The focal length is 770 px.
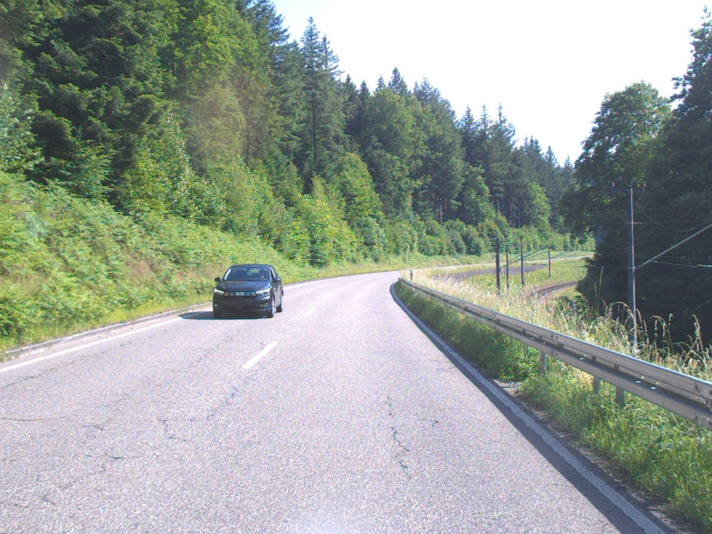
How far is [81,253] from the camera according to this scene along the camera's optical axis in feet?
66.0

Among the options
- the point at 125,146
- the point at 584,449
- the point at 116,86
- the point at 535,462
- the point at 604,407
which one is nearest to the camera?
the point at 535,462

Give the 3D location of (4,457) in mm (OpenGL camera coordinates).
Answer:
(-2785, -1443, -6081)

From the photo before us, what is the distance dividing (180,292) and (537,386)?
17.6 m

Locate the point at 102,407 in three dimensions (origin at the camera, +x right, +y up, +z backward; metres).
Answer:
(-2.78, -1.46, -8.40)

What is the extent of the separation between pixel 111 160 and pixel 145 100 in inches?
123

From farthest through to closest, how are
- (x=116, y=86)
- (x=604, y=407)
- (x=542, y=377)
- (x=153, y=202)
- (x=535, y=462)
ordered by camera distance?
1. (x=153, y=202)
2. (x=116, y=86)
3. (x=542, y=377)
4. (x=604, y=407)
5. (x=535, y=462)

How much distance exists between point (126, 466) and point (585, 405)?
14.1 feet

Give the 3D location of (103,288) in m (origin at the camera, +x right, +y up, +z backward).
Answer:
(-6.64, -0.54, -20.10)

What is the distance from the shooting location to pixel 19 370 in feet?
37.1

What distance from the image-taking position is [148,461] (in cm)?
603

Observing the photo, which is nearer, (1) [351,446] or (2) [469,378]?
(1) [351,446]

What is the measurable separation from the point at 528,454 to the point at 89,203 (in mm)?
22722

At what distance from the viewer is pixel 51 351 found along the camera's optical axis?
1368 centimetres

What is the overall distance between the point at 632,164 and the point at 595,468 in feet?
245

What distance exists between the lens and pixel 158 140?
104 ft

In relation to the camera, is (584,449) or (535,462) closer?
(535,462)

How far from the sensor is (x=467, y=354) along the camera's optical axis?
13.6 meters

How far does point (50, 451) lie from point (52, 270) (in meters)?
12.8

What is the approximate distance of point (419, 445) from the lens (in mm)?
6738

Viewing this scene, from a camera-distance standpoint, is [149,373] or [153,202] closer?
[149,373]

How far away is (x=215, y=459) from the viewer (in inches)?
242

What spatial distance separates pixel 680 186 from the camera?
196 feet
